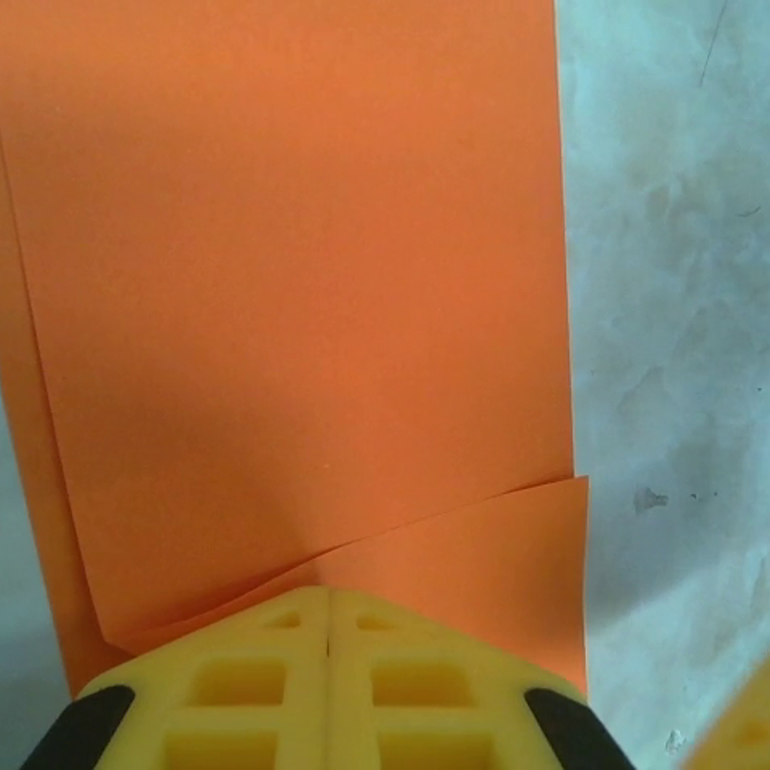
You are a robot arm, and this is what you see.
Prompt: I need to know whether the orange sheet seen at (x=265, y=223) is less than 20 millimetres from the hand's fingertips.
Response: No.

